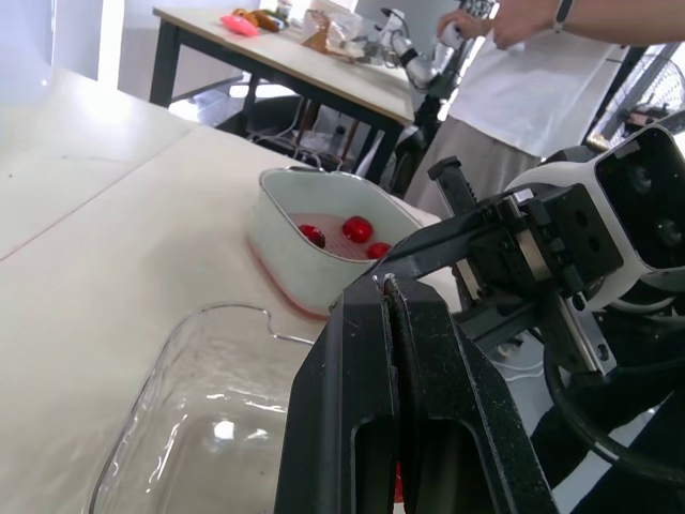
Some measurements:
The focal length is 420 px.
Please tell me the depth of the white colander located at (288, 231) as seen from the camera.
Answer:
0.337 m
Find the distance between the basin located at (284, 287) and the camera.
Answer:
0.354 m
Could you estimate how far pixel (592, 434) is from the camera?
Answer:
0.160 m
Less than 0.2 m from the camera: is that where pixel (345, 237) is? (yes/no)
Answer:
no
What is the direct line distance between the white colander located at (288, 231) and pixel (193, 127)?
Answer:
0.355 m
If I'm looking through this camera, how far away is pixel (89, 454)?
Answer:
0.213 m
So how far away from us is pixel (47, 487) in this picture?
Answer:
0.196 m
